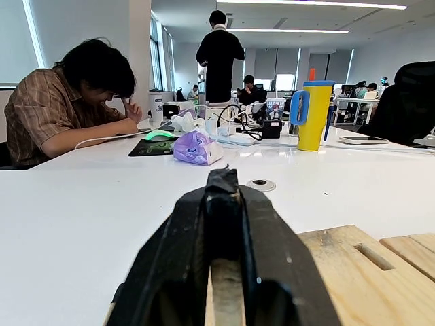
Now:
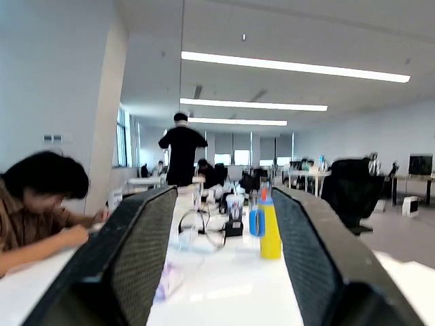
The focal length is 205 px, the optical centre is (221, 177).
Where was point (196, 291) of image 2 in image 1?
[234, 162]
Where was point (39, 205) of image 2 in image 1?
[93, 97]
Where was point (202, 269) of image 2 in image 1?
[240, 152]
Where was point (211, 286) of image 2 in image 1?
[248, 161]
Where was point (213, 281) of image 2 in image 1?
[250, 158]
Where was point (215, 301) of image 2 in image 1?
[252, 167]
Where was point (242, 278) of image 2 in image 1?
[278, 158]
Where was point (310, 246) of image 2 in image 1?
on the gripper
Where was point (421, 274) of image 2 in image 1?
out of view
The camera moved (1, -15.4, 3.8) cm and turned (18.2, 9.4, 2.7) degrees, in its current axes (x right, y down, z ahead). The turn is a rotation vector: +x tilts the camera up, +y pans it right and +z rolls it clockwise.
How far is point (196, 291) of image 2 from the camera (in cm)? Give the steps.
Same point in image 1: (234, 162)
Lens distortion: small
Corrected for the turn = (234, 162) rotated by (-18.2, -9.4, -2.7) degrees = (201, 229)
Disparity in y = 229 − 291 = -62 px
Pixels from centre = 229 − 177 = 52 px
Depth = (focal length × move down − pixels from centre × move ahead) / disparity = (205 × (-15.4) − 52 × 3.8) / (-62) = (-3157 − 197.6) / (-62) = -3354.6 / (-62) = 54.1 cm
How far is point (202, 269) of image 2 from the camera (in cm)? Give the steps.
Same point in image 1: (240, 152)
Lens distortion: small
Corrected for the turn = (240, 152) rotated by (-18.2, -9.4, -2.7) degrees = (206, 218)
Disparity in y = 218 − 269 = -51 px
Pixels from centre = 218 − 177 = 41 px
Depth = (focal length × move down − pixels from centre × move ahead) / disparity = (205 × (-15.4) − 41 × 3.8) / (-51) = (-3157 − 155.8) / (-51) = -3312.8 / (-51) = 65.0 cm
